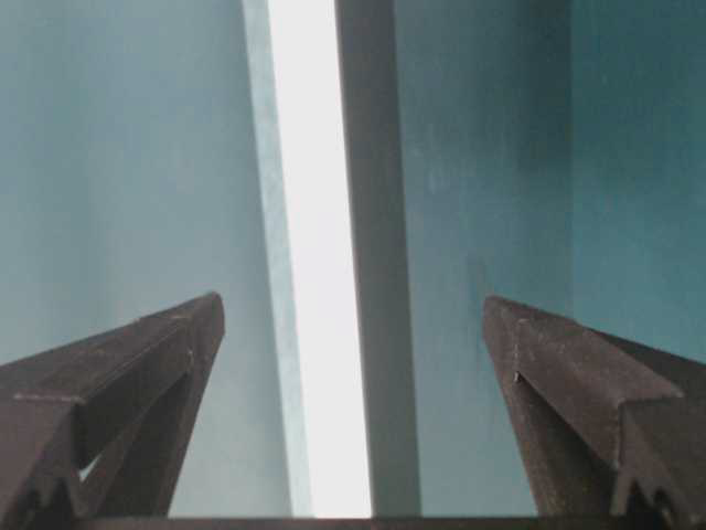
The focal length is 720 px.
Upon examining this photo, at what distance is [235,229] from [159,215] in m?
0.02

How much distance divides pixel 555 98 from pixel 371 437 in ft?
0.38

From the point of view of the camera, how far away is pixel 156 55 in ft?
0.66

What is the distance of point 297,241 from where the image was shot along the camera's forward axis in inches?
8.37

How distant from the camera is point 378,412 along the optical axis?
0.23m

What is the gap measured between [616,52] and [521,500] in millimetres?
139

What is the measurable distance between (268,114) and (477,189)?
63mm

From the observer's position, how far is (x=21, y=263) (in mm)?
216

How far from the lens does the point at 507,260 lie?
0.693ft

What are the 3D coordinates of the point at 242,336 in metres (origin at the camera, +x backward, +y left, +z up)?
(-0.220, 0.033, -0.019)

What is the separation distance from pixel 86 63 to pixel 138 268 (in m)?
0.06

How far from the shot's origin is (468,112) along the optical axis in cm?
20.3

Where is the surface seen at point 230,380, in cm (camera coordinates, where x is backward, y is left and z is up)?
(-22.3, 3.7, -3.3)

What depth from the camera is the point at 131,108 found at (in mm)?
205

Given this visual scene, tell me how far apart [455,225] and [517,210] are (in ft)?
0.06

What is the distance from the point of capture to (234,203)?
211 mm

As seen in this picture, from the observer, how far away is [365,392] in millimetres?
225

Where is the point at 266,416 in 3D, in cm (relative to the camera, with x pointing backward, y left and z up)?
(-22.7, 2.6, -4.5)
